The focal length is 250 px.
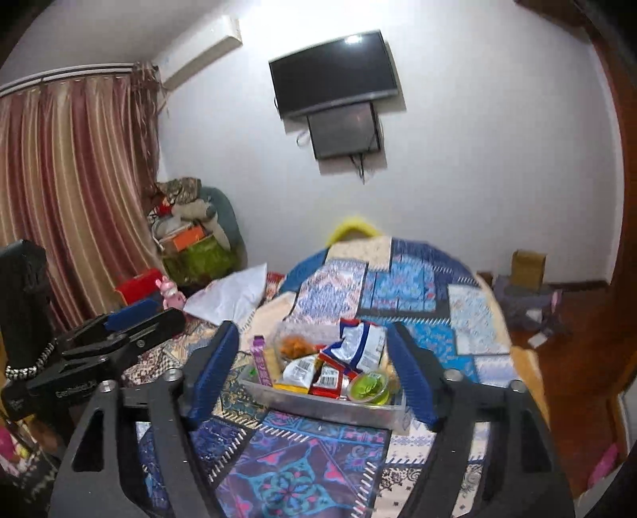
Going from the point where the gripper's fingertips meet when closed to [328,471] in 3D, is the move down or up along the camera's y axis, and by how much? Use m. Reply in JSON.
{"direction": "down", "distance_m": 0.232}

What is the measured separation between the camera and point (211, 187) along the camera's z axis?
1.823 meters

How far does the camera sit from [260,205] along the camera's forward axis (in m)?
1.723

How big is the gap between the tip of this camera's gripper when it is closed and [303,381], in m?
0.229

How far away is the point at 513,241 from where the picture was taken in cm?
114.3

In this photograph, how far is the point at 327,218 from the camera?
5.190 feet

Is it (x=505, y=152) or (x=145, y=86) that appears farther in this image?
(x=145, y=86)

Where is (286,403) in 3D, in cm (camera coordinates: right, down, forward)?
(-3.9, 21.2, 33.3)

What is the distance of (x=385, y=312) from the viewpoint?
572 millimetres

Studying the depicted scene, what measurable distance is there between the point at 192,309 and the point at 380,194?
120.5cm

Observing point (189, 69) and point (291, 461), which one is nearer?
point (291, 461)

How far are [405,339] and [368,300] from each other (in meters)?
0.520

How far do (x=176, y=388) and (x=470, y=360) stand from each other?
461mm

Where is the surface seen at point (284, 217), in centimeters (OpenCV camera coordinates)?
(-18.7, -32.9, 169.4)

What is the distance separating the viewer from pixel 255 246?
1895 mm

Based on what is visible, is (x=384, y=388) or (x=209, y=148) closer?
(x=384, y=388)

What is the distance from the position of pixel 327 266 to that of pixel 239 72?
1.619m

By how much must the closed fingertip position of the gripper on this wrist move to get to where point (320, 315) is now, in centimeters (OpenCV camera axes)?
(2.2, 8.8, 47.0)

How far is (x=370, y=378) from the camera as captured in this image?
0.971ft

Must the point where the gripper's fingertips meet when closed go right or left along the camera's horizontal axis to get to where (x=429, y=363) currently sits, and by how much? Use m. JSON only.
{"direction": "right", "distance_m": 0.048}

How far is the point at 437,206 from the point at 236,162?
4.598ft

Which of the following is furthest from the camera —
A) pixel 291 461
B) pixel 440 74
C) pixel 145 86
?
pixel 145 86

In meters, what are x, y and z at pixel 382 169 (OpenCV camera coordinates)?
(0.409, -0.552, 1.314)

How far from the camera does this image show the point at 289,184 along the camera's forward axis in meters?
1.575

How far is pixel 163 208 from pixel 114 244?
552mm

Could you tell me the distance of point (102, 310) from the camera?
4.182 ft

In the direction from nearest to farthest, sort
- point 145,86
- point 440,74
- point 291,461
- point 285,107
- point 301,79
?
point 291,461 → point 440,74 → point 301,79 → point 285,107 → point 145,86
